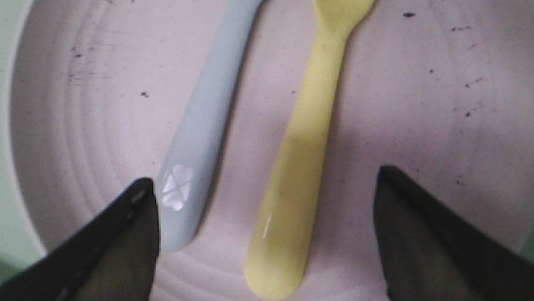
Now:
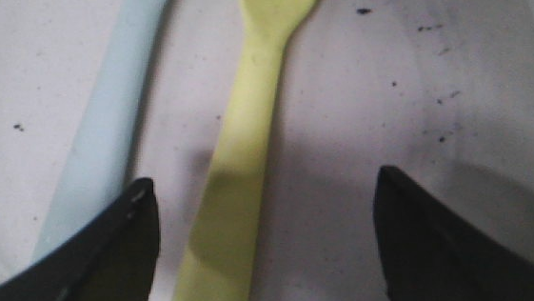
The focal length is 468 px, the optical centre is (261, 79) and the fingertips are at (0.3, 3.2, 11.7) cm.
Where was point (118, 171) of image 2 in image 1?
[219, 129]
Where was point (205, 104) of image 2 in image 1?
[283, 81]
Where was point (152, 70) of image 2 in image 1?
[246, 55]
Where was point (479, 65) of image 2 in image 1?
[497, 56]
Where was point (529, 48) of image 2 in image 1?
out of view
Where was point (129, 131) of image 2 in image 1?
[228, 99]
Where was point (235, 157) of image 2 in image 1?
[305, 120]
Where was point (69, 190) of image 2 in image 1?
[181, 141]
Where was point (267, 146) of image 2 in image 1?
[330, 114]
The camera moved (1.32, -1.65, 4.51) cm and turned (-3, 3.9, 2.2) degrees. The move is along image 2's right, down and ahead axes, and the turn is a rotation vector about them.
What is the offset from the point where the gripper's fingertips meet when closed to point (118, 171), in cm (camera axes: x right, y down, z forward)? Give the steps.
Match in image 1: (219, 129)
Lens distortion: small
Corrected for the turn = (219, 129) rotated by (3, -3.9, -2.2) degrees = (188, 107)
Shift in x = 188 - 118 = 70 px
Pixels from centre = 188 - 261 = -73 px
Depth = (focal length × move right - pixels from centre × move ahead) / shift = (468 × 1.32 - (-73) × 4.51) / 70 = (617.76 - (-329.23)) / 70 = 946.99 / 70 = 13.5 cm
Right of the camera = (x - centre x) × depth / focal length = (118 - 261) × 13.5 / 468 = -4.1 cm
Down from the camera = (y - centre y) × depth / focal length = (171 - 79) × 13.5 / 468 = 2.7 cm
From the fingertips = (right, down, depth) - fingertips = (-4.1, 2.7, 13.5) - (0.3, 3.2, 11.7) = (-4.4, -0.5, 1.8) cm
Would the fingertips close on that exact spot? no
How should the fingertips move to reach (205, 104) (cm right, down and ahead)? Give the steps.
Match in image 1: (283, 81)
Lens distortion: small
Corrected for the turn = (283, 81) rotated by (3, -3.9, -2.2) degrees = (251, 56)
Shift in y = 56 - 104 = -48 px
Pixels from centre = 56 - 79 = -23 px
Depth = (focal length × move down - pixels from centre × move ahead) / shift = (468 × (-1.65) - (-23) × 4.51) / (-48) = (-772.2 - (-103.73)) / (-48) = -668.47 / (-48) = 13.9 cm
Right of the camera = (x - centre x) × depth / focal length = (205 - 261) × 13.9 / 468 = -1.7 cm
Down from the camera = (y - centre y) × depth / focal length = (104 - 79) × 13.9 / 468 = 0.7 cm
From the fingertips = (right, down, depth) - fingertips = (-1.7, 0.7, 13.9) - (0.3, 3.2, 11.7) = (-2.0, -2.5, 2.2) cm
Would the fingertips close on that exact spot? no
